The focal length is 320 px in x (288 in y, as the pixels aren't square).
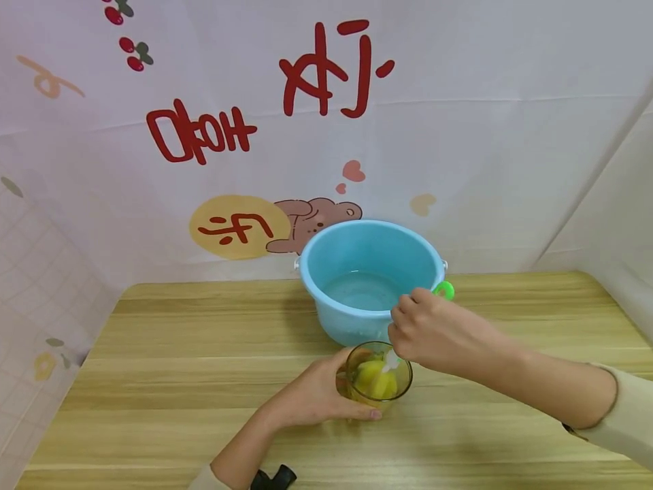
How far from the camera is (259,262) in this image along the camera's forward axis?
656mm

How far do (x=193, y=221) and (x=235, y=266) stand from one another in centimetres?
13.8

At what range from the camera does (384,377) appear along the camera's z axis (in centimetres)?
42.1

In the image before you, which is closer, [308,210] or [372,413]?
[372,413]

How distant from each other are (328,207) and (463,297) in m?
0.351

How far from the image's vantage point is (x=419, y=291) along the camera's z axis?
334 millimetres

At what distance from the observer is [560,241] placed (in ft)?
2.080

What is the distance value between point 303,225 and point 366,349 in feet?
0.886

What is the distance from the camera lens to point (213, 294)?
65.0cm

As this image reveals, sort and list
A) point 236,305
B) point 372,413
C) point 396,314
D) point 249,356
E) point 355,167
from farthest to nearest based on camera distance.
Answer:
point 236,305, point 249,356, point 355,167, point 372,413, point 396,314

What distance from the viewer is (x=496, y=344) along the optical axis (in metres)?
0.286

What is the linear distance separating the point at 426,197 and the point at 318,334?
13.25 inches

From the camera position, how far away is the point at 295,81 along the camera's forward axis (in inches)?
15.08

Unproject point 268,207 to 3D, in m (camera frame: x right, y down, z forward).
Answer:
(-0.103, -0.074, 0.564)

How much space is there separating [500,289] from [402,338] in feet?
1.507

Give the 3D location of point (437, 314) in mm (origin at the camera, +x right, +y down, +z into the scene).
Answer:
(104, 72, 303)

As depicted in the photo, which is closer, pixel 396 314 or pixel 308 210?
pixel 396 314

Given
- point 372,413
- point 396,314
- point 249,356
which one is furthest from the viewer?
point 249,356

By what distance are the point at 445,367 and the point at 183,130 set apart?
440mm

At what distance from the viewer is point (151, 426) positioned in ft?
1.535

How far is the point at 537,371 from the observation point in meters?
0.274

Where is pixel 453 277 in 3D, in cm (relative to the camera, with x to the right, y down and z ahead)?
(28.2, 8.0, 71.7)

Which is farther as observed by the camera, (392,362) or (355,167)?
(355,167)
